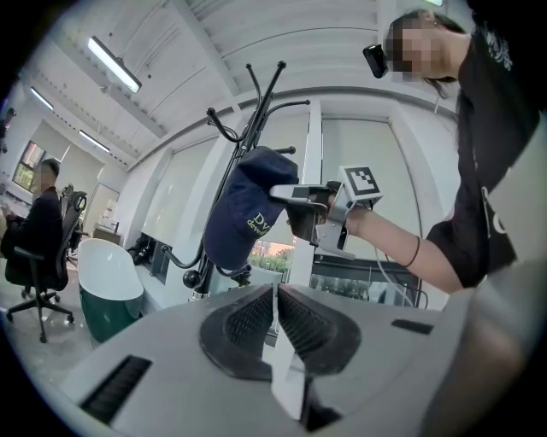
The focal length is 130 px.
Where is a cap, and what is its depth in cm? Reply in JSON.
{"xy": [249, 213], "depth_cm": 22.0}
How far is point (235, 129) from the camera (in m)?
1.244
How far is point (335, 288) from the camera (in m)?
0.749
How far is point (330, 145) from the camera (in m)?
1.012
